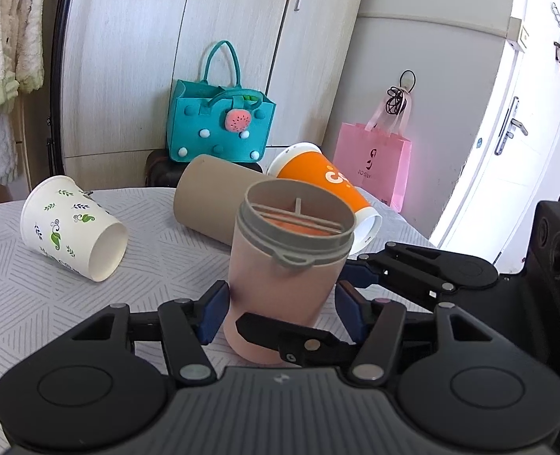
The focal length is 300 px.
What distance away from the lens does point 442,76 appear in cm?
74.5

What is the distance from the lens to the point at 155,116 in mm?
823

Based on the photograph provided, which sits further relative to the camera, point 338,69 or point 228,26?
point 338,69

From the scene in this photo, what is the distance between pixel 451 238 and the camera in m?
0.95

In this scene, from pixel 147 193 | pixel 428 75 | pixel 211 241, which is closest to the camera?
pixel 211 241

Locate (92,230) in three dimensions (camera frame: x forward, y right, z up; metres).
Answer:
(0.181, -0.135, -0.003)

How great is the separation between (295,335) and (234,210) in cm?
14.4

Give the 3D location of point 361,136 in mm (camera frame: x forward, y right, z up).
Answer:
(993, 293, 325)

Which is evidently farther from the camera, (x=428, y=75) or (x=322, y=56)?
(x=322, y=56)

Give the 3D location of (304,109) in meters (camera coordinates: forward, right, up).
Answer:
(1.130, 0.099, 0.479)

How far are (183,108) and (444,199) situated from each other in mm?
804

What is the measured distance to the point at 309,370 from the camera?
6.2cm

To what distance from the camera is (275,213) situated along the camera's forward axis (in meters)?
0.14

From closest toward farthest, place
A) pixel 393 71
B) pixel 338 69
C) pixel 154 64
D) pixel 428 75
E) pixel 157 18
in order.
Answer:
pixel 157 18 < pixel 154 64 < pixel 428 75 < pixel 393 71 < pixel 338 69

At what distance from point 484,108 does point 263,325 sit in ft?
2.87

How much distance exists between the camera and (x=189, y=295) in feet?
0.73

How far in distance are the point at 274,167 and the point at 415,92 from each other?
0.79 metres

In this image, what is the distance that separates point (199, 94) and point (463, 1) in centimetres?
92.0

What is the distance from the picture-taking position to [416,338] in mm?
92

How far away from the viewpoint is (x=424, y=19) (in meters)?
0.74

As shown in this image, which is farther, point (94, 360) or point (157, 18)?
point (157, 18)

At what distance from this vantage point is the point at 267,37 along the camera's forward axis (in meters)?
0.86

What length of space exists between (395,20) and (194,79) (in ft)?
2.56
